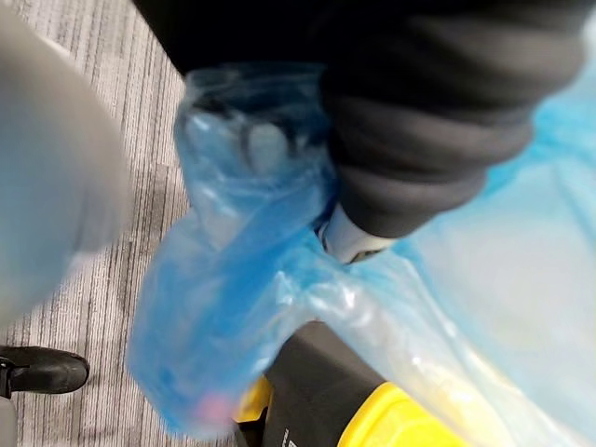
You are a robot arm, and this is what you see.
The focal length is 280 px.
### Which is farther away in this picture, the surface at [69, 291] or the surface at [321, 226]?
The surface at [69, 291]

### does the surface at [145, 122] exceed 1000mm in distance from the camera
No

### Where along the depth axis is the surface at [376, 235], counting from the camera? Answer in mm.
79mm

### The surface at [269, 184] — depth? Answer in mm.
83mm

